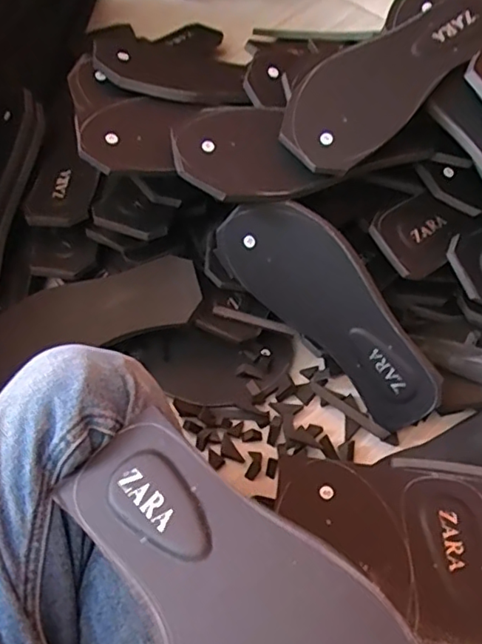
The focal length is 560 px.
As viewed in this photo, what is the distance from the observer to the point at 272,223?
515 millimetres

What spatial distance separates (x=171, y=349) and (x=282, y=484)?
0.200 meters

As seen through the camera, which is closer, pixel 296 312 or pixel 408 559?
pixel 408 559

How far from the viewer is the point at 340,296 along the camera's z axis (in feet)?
1.706

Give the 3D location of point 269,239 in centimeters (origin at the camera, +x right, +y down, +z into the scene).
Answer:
(2.6, -7.7, 52.3)

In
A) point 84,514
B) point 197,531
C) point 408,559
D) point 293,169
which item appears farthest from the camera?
point 293,169

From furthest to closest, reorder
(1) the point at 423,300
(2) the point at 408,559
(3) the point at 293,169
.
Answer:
(1) the point at 423,300, (3) the point at 293,169, (2) the point at 408,559

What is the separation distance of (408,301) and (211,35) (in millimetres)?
507

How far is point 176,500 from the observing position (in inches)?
11.95

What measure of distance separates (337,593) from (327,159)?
1.217 ft

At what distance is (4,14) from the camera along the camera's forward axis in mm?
720

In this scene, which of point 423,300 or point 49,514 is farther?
point 423,300

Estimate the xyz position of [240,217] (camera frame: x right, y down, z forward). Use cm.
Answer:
(0.0, -9.7, 52.1)

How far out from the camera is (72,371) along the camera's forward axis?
1.160 feet

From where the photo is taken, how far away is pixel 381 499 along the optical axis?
0.438 metres

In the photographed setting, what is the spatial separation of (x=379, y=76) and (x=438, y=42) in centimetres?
6.7

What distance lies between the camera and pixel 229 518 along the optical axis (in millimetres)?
287

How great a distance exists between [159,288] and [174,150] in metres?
0.131

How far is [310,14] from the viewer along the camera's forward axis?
2.931 ft

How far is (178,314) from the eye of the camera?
0.541 m

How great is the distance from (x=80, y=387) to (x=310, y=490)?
0.666ft

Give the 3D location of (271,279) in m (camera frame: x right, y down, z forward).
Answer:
(0.030, -0.041, 0.543)

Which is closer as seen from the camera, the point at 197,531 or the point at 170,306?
the point at 197,531
